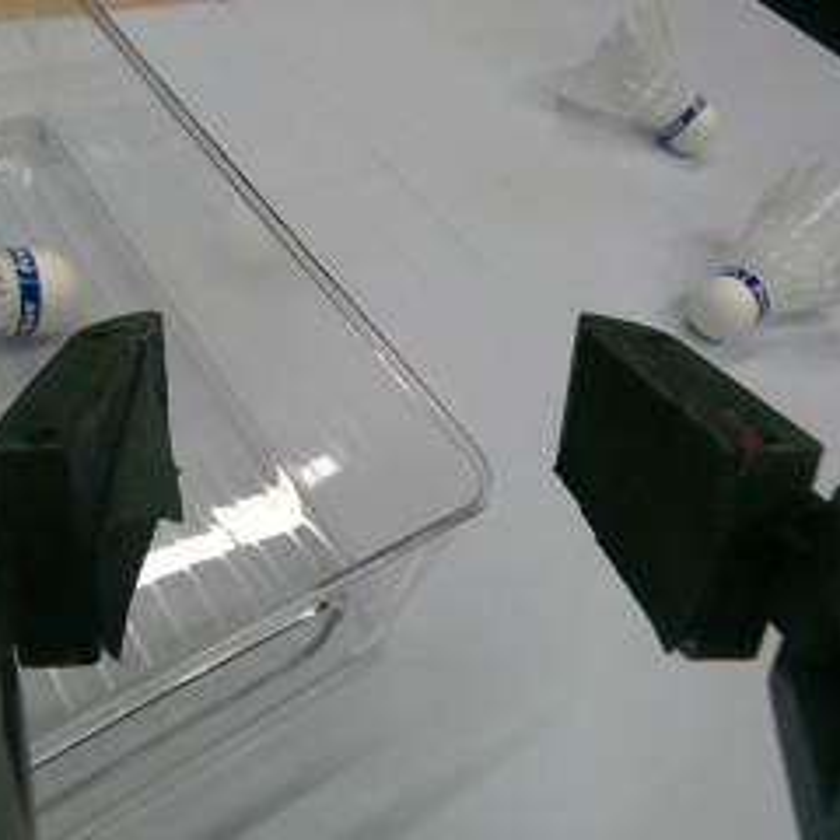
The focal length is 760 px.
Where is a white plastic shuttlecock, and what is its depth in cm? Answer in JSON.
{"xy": [817, 253], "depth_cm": 29.8}
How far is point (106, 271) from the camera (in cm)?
26.8
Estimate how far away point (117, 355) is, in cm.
9.7
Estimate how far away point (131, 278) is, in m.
0.268
